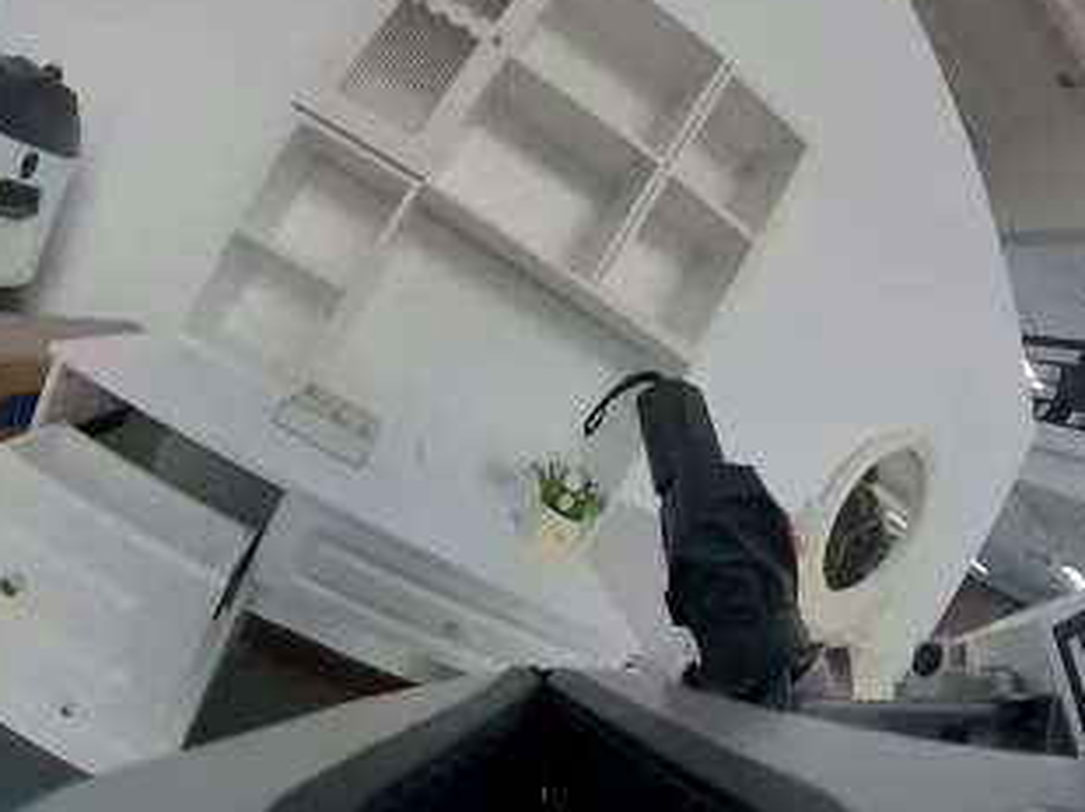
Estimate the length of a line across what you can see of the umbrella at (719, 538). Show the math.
Physical size ~ 5.5 cm
Edge pixels: (662, 551), (788, 524)
Apparent size = sqrt((788 - 662)**2 + (551 - 524)**2) = 129 px
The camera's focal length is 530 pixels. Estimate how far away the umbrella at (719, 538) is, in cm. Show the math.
Distance from the camera = focal length * physical size / apparent size = 530 * 5.5 / 129 = 22.6 cm
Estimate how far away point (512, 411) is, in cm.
137.3
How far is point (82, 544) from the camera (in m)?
0.401
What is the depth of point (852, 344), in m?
1.614
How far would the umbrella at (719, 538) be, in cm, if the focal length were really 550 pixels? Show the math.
Distance from the camera = focal length * physical size / apparent size = 550 * 5.5 / 129 = 23.4 cm
